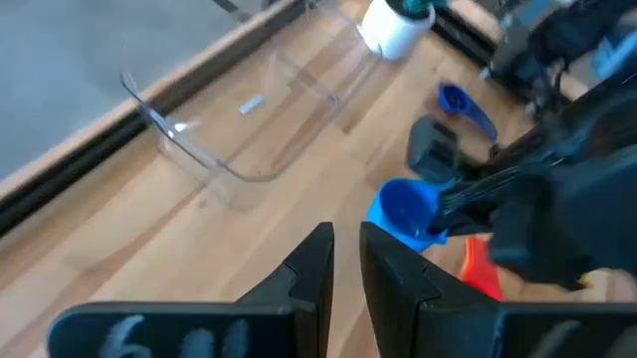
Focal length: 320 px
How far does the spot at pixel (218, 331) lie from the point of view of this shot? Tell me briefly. It's about 1.4 inches away.
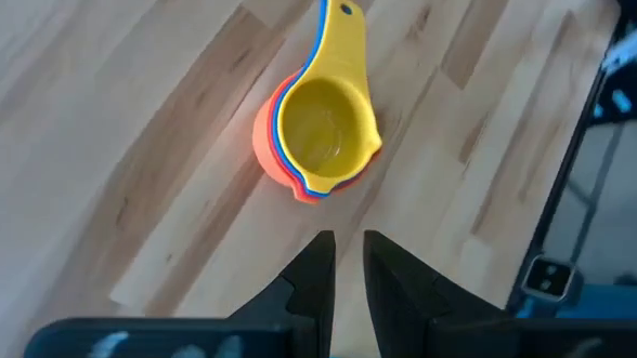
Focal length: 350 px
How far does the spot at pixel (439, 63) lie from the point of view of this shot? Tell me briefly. It's about 14.2 inches away.
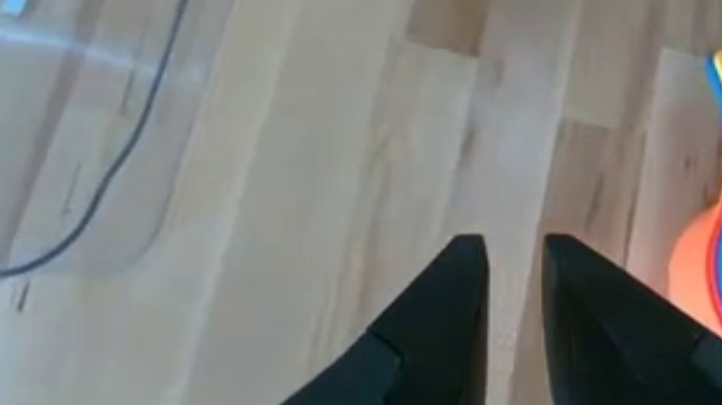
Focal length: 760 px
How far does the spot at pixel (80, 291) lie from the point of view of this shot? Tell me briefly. It's about 13.6 inches away.
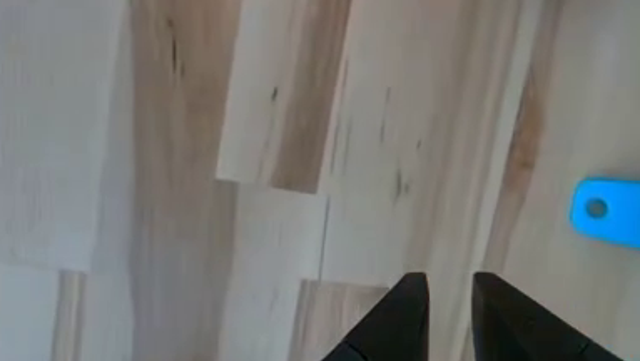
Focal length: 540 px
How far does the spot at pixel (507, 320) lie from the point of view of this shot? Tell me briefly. It's about 3.1 inches away.
